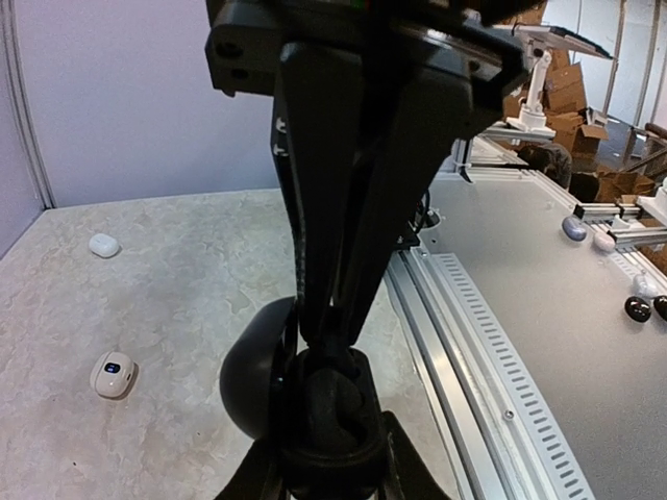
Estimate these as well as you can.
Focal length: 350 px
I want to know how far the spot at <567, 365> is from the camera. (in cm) 34.5cm
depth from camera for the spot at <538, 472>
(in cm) 24.4cm
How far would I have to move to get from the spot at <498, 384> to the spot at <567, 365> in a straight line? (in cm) 10.5cm
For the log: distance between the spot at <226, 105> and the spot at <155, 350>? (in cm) 49.9cm
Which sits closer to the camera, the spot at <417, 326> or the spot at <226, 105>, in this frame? the spot at <417, 326>
